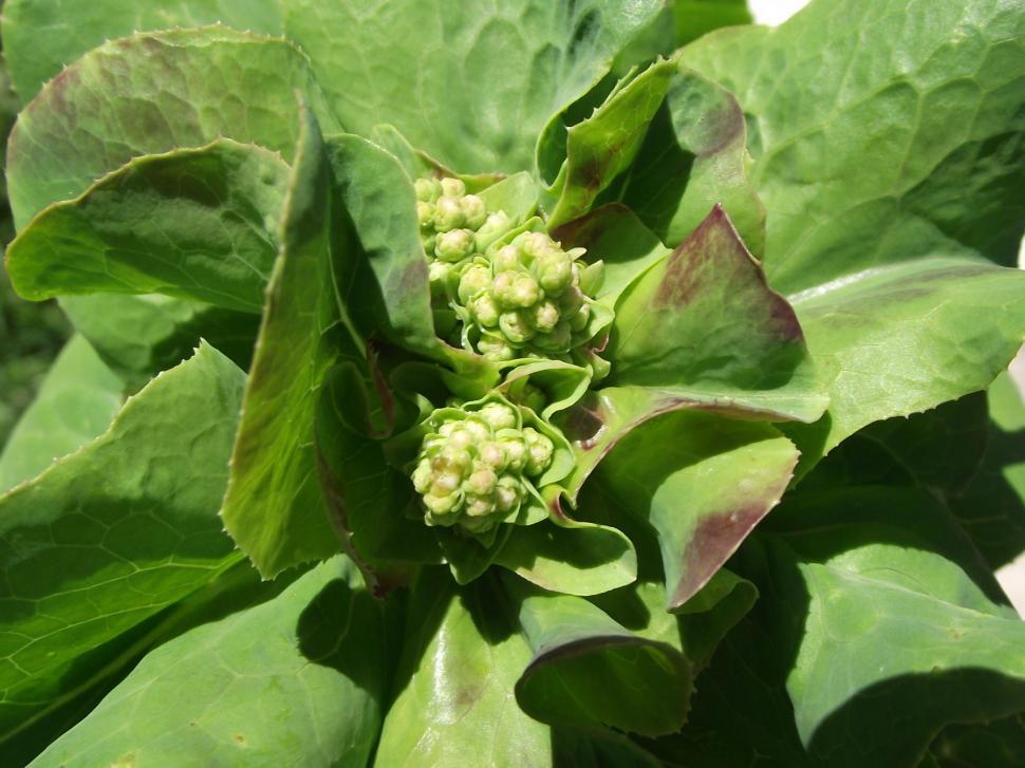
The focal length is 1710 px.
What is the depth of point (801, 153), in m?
0.258
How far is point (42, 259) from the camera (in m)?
0.231
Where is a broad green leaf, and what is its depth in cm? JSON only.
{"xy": [291, 380], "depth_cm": 20.4}
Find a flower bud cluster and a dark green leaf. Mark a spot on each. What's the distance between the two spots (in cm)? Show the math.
Flower bud cluster: at (527, 298), depth ≈ 22.1 cm
Dark green leaf: at (153, 107), depth ≈ 23.5 cm
Difference in the image plane ≈ 5.8 cm
Depth difference = 23.5 - 22.1 = 1.4 cm
Total distance = √(difference in the image plane² + depth difference²) = √(5.8² + 1.4²) = 6.0 cm
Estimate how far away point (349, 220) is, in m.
0.216
